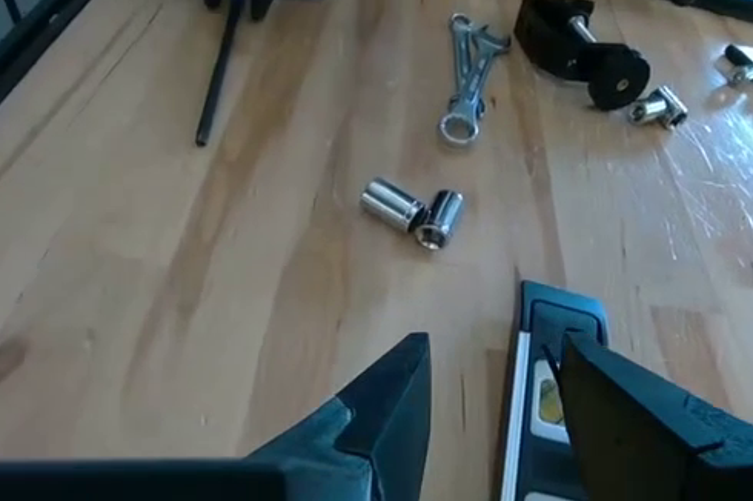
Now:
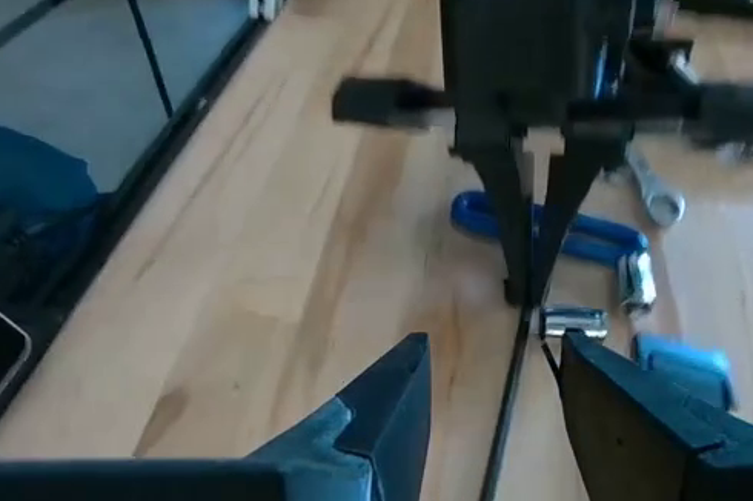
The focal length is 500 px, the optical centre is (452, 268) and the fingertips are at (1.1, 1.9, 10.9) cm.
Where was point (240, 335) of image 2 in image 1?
[96, 280]
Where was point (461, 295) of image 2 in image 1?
[352, 239]
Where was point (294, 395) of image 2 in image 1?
[160, 344]
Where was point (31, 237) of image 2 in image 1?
out of view
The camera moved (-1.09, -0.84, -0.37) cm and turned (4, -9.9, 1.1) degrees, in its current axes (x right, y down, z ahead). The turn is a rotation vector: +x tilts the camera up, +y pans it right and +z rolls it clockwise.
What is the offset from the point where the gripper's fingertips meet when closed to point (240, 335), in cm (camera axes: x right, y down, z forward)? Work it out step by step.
In image 1: (96, 280)
Lens distortion: small, but the parallax is too slight for a reliable depth
Estimated depth: about 21.3 cm
Right of the camera = (x - centre x) * depth / focal length = (240 - 452) * 21.3 / 500 = -9.0 cm
Down from the camera = (y - centre y) * depth / focal length = (335 - 268) * 21.3 / 500 = 2.9 cm
Offset = (right, down, depth) - fingertips = (-9.0, 2.9, 21.3) - (1.1, 1.9, 10.9) = (-10.1, 1.0, 10.4) cm
Would the fingertips close on that exact spot? no
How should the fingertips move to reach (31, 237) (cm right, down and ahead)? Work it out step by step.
In image 1: out of view, so can't triangulate
Estimated depth: about 20.7 cm
Right of the camera: about -17.7 cm
Down from the camera: about -1.3 cm
Offset = (right, down, depth) - fingertips = (-17.7, -1.3, 20.7) - (1.1, 1.9, 10.9) = (-18.8, -3.2, 9.8) cm
Would the fingertips close on that exact spot? no
